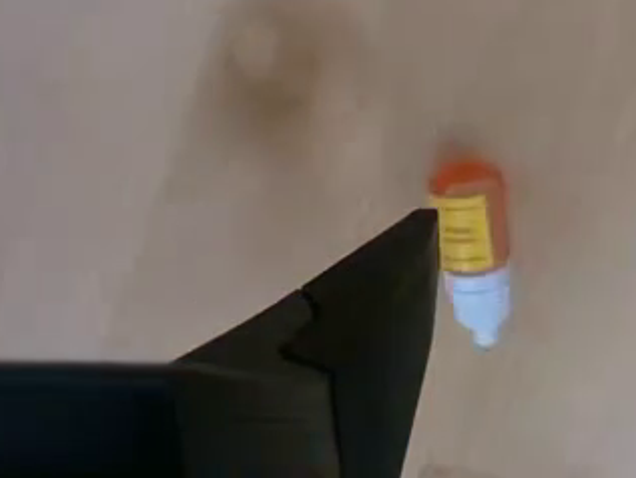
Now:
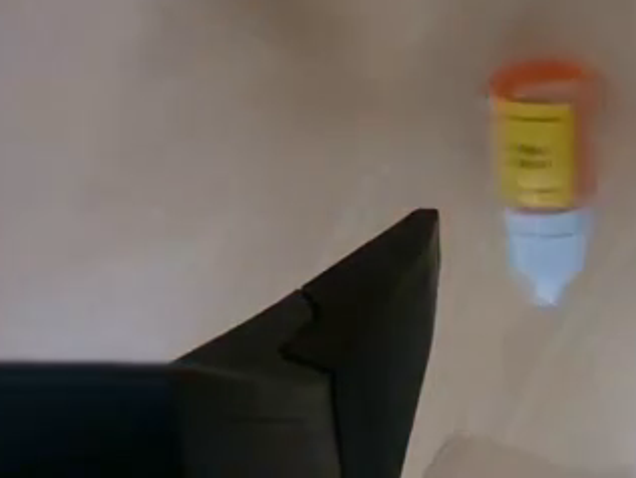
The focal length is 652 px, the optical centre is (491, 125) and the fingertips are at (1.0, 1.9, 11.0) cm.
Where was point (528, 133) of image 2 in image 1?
[457, 219]
